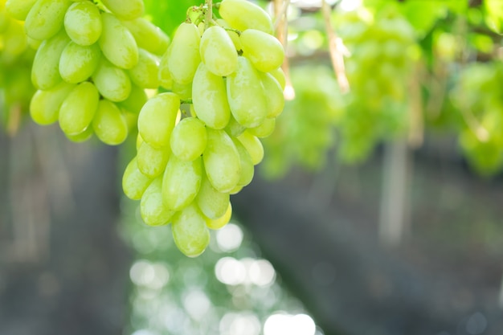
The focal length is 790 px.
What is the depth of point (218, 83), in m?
0.63
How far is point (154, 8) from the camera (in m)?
0.74
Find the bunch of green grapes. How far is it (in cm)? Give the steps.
Pixel: (375, 79)
Edges: (364, 158), (383, 10)
Size in pixels = √((383 - 364)² + (158 - 10)²) = 149 px
Physical size ≈ 21.0 cm
Distance = focal length × physical size / size in pixels = 790 × 21.0 / 149 = 111.3 cm
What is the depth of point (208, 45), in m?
0.61
